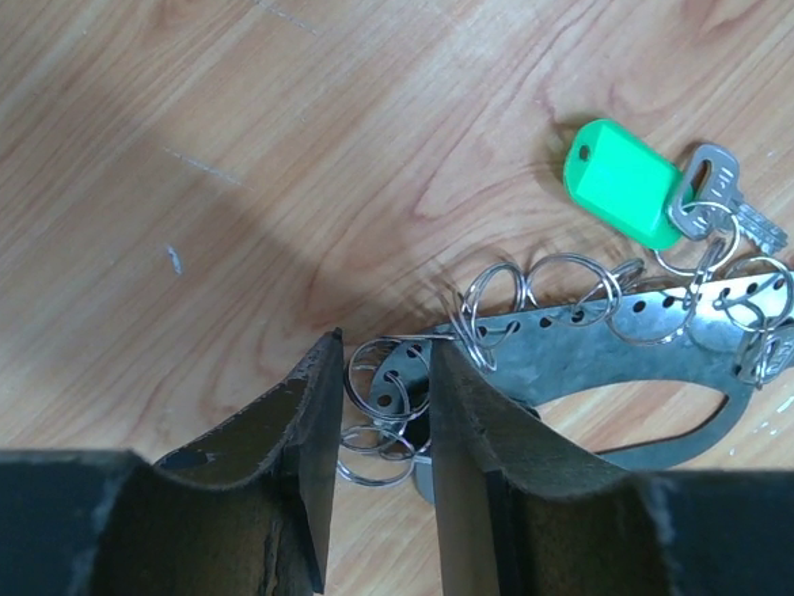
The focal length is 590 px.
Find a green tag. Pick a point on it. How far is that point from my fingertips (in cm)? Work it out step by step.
Where the fingertips would meet: at (386, 344), depth: about 14.9 cm
Green tag: at (623, 181), depth: about 14.6 cm
Forward = object depth - fingertip depth = 14.6 - 14.9 = -0.3 cm
Right of the fingertips: about 5.9 cm
Down from the fingertips: about -4.1 cm
Straight-line distance = sqrt(forward^2 + right^2 + down^2) = sqrt((-0.3)^2 + 5.9^2 + (-4.1)^2) = 7.2 cm
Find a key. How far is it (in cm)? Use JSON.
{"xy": [714, 160], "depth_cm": 15.7}
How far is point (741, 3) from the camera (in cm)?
14.2
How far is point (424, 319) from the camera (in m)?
0.159
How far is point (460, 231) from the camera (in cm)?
15.0
